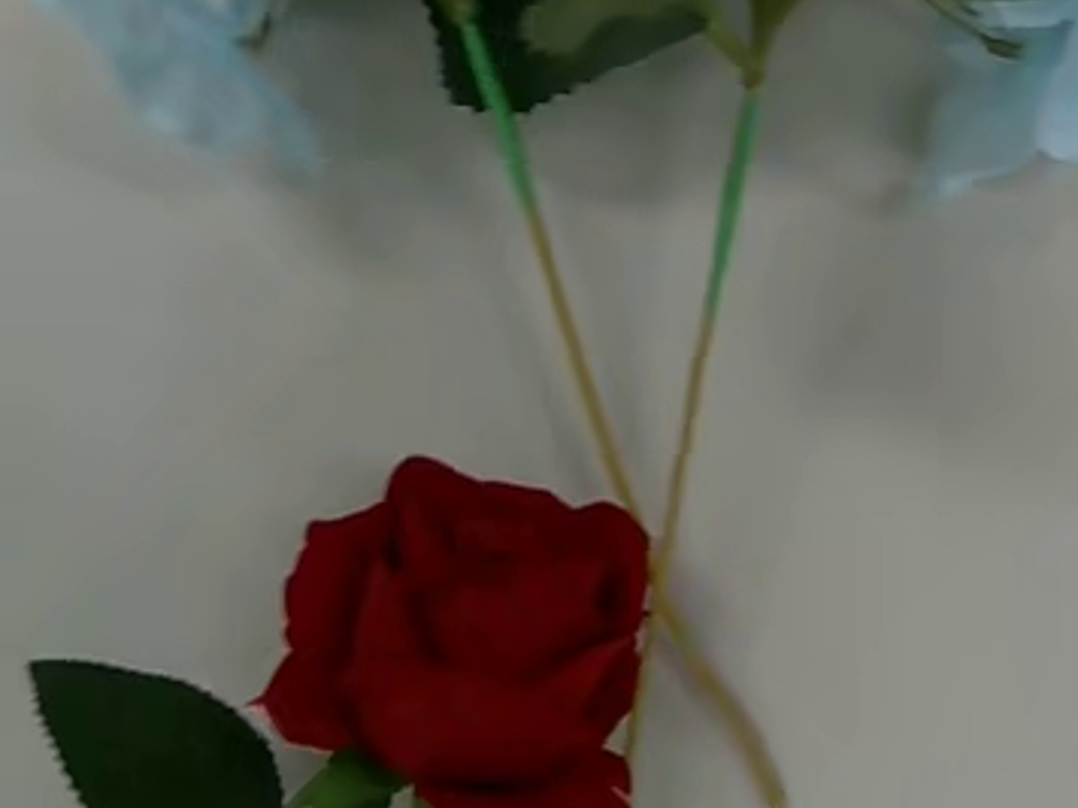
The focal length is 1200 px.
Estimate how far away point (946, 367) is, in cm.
27.9
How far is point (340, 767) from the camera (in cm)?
25.4
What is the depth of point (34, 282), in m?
0.329
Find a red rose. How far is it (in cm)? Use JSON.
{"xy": [498, 655], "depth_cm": 24.1}
